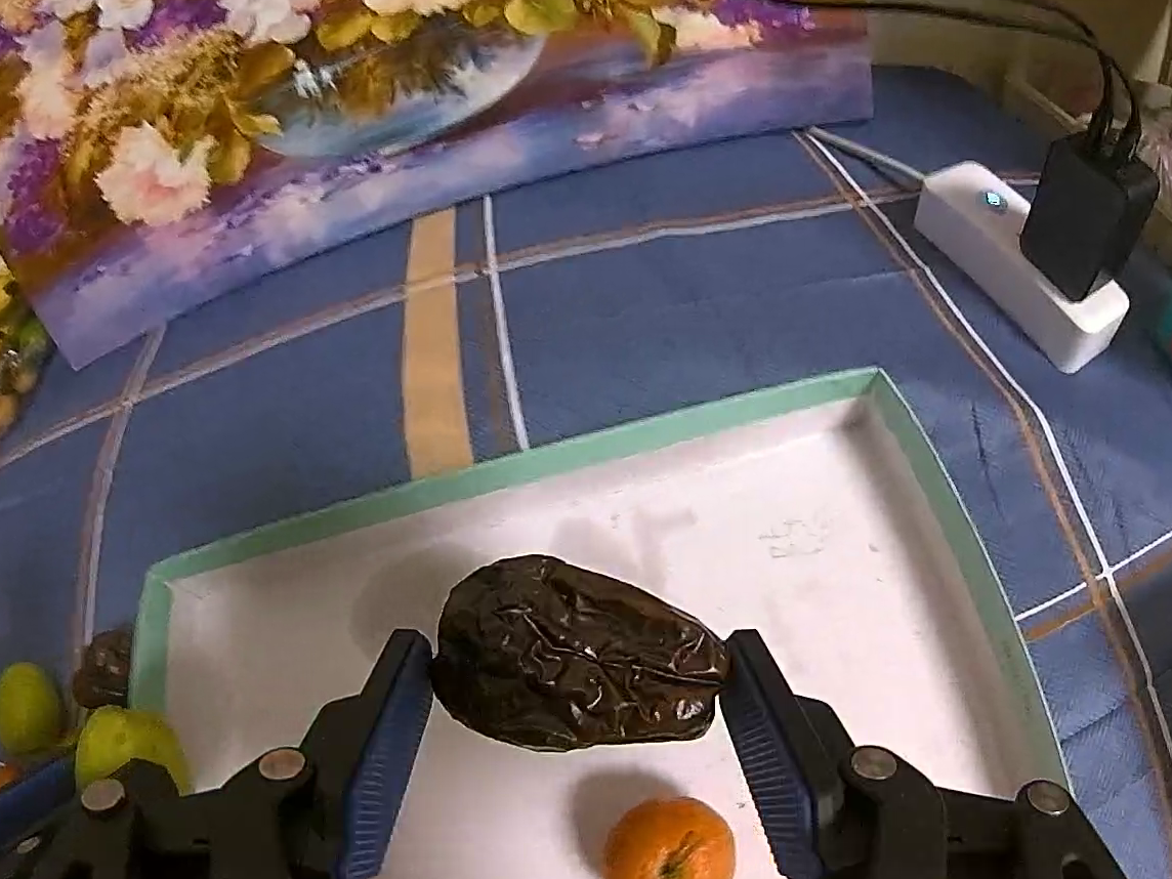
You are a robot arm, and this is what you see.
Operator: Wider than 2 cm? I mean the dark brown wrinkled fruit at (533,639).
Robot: yep
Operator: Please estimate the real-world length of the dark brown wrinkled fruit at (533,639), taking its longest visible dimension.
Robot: 4.9 cm
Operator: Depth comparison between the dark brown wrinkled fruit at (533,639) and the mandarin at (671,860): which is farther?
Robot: the mandarin
